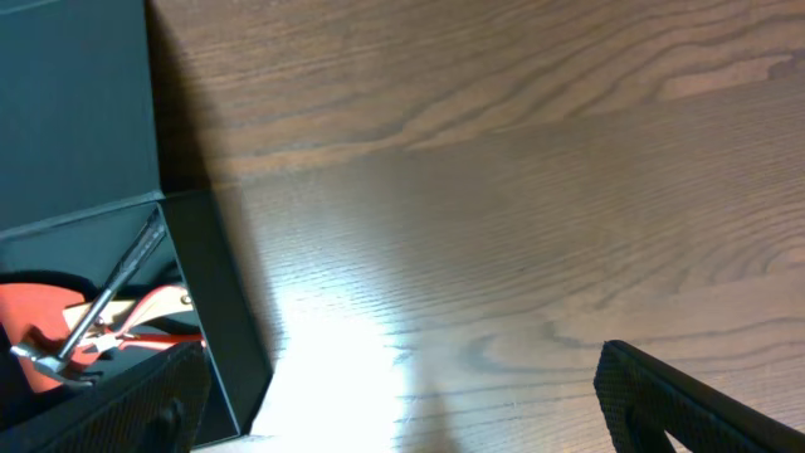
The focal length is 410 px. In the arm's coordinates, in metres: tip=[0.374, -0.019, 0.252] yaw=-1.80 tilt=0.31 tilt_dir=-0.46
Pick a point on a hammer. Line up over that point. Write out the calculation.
Hammer: pixel (52, 365)
Spot straight below the gripper: (378, 225)
Offset right in the image ~ -0.268 m
Offset up in the image ~ -0.113 m
Image right, in the arm's axes = (cos(yaw), sin(yaw)) = (cos(-1.80), sin(-1.80)) = (-0.227, -0.974)
Image up, in the arm's axes = (-sin(yaw), cos(yaw)) = (0.974, -0.227)
Move = offset right * image right + offset up * image up = -0.268 * (-0.227, -0.974) + (-0.113) * (0.974, -0.227) = (-0.049, 0.287) m
Target = tip + move = (0.374, -0.019) + (-0.049, 0.287) = (0.325, 0.268) m
Distance to move = sqrt((-0.049)**2 + 0.287**2) = 0.291 m
Lined up before the move (within 0.02 m)? 0.291 >= 0.02, so no
